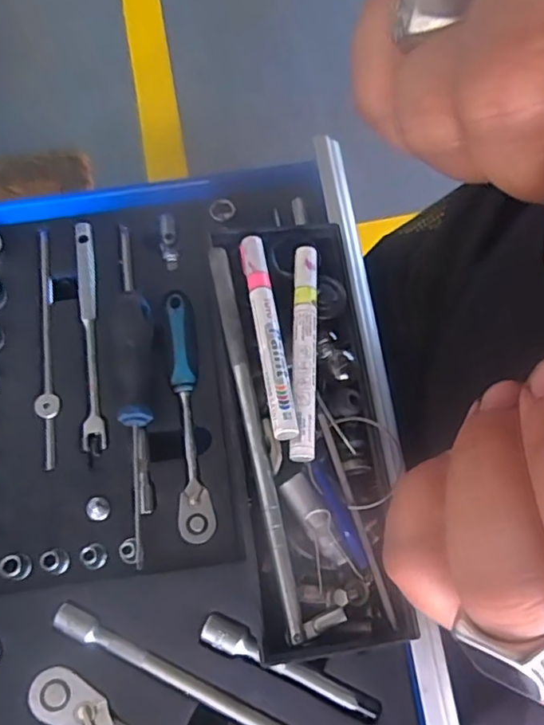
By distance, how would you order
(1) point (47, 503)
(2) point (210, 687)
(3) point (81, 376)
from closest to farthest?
1. (2) point (210, 687)
2. (1) point (47, 503)
3. (3) point (81, 376)

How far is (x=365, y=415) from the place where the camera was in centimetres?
37.1

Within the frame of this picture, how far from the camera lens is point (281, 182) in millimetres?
483

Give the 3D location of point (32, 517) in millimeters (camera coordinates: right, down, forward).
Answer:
(-162, 109, 393)

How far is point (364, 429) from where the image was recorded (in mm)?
369

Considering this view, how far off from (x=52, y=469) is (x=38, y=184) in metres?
1.38

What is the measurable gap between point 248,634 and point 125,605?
3.26 inches

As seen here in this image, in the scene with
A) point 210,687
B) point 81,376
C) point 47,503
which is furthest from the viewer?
point 81,376

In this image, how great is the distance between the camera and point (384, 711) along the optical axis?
33.4 centimetres

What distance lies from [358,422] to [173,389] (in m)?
0.14

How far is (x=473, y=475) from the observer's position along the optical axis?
0.11m

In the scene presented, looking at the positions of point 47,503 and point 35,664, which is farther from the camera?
point 47,503

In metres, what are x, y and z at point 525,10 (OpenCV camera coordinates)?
(0.037, -0.049, 0.090)

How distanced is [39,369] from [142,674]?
0.759ft

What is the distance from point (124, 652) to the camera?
1.174 feet

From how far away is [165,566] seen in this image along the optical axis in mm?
373

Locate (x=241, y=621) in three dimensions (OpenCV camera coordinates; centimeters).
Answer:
(-1.9, 17.1, 35.8)

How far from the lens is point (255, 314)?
37.5 centimetres

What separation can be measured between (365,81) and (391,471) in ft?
0.85

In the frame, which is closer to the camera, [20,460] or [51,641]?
[51,641]

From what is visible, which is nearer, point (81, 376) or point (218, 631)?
point (218, 631)

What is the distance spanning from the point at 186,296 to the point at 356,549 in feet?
0.77

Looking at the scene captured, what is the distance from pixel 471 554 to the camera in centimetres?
10.1
